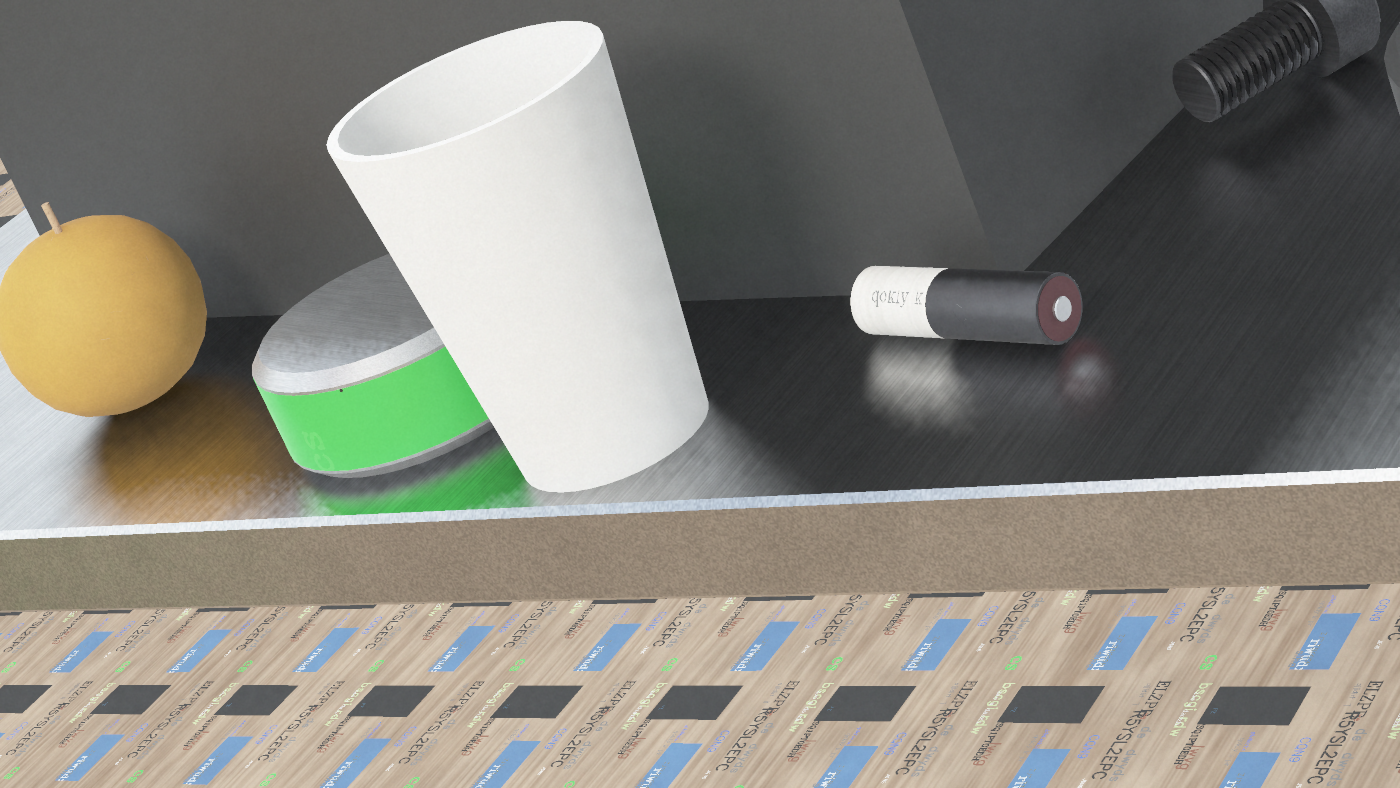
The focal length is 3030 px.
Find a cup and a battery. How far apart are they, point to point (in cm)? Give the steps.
Cup: at (533, 248), depth ≈ 75.5 cm
Battery: at (967, 304), depth ≈ 77.1 cm
Gap in the image plane ≈ 11.0 cm
Depth gap = 77.1 − 75.5 = 1.6 cm
Straight-line distance = √(gap in the image plane² + depth gap²) = √(11.0² + 1.6²) = 11.1 cm
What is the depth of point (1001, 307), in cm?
76.2
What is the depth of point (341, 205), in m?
0.950
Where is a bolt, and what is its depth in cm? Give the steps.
Pixel: (1274, 51)
Opposite edges: (1174, 86), (1377, 5)
Apparent size = √((1377 − 1174)² + (86 − 5)²) = 219 px
Actual size ≈ 6.0 cm
Depth = focal length × actual size / apparent size = 3030 × 6.0 / 219 = 83.0 cm
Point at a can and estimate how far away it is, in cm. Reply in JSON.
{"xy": [364, 378], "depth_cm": 83.2}
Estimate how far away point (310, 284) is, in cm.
98.2
